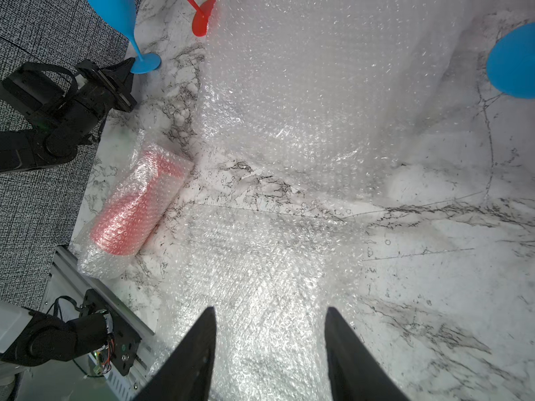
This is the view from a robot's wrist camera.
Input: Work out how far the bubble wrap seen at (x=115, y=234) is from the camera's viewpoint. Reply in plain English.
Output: The bubble wrap seen at (x=115, y=234) has a depth from the camera of 38.9 cm.
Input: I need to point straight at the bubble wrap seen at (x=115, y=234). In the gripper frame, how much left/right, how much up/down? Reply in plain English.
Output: The in-plane displacement from the gripper axis to the bubble wrap seen at (x=115, y=234) amounts to 27.2 cm left and 14.3 cm down.
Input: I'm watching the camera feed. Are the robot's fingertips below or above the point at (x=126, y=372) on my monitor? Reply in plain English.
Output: The robot's fingertips appear above the point at (x=126, y=372) in the image.
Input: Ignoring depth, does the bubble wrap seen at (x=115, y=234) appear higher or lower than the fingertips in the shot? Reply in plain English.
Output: In the shot, the bubble wrap seen at (x=115, y=234) appears higher than the fingertips.
